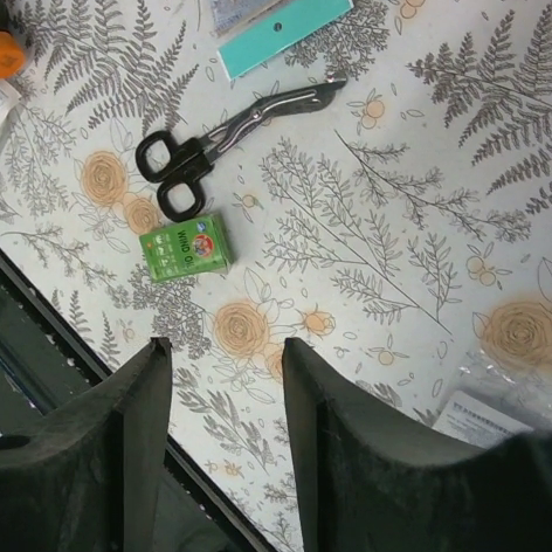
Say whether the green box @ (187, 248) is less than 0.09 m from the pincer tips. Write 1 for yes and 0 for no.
0
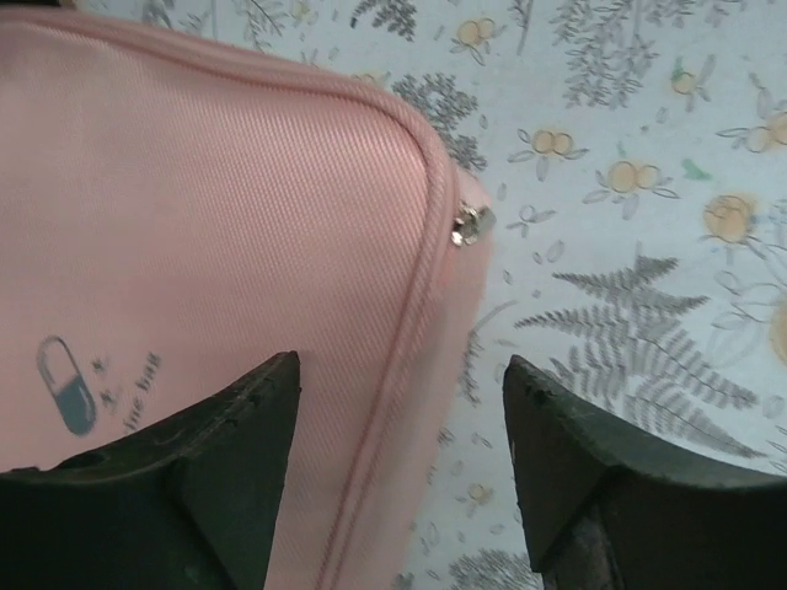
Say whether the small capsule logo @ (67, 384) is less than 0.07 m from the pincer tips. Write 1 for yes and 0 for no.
0
